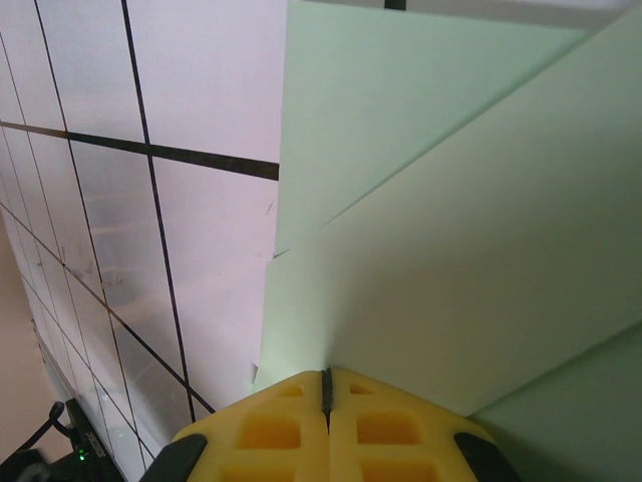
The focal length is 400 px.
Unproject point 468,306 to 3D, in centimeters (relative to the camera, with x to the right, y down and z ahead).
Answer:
(2.4, 1.0, 6.3)

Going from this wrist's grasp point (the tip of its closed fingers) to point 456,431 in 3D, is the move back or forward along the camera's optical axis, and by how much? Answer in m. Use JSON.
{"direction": "back", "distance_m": 0.030}

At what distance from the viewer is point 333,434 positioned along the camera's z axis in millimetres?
63

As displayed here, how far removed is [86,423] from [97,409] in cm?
9.5

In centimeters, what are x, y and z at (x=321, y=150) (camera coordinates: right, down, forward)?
(0.0, -1.9, 7.7)

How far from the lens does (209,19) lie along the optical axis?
0.09m

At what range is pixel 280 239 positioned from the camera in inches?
3.72

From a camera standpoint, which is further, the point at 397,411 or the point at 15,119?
the point at 15,119

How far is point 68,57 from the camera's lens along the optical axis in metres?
0.17

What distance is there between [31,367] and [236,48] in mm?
729

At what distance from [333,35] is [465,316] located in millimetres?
53

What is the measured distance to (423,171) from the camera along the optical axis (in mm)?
63

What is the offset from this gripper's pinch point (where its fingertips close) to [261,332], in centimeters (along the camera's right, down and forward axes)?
(-1.9, -0.9, 2.0)

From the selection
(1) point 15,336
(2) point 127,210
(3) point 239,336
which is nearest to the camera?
(3) point 239,336

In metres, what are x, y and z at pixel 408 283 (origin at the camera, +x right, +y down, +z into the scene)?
(0.016, 0.007, 0.071)

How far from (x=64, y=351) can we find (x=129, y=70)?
0.41 m

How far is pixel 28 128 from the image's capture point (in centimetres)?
26.2

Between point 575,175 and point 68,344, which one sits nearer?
point 575,175

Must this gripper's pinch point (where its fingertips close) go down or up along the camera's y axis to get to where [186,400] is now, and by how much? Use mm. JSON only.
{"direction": "down", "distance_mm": 35}

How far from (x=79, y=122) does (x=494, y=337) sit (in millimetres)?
197

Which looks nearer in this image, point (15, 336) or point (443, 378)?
point (443, 378)

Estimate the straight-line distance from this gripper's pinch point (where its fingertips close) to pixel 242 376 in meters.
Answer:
0.05

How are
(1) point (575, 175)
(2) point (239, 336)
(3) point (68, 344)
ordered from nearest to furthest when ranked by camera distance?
(1) point (575, 175), (2) point (239, 336), (3) point (68, 344)

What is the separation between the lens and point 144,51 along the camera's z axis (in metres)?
0.12

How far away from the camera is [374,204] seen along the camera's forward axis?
72 mm

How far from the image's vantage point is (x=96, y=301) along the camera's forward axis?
25.3 centimetres
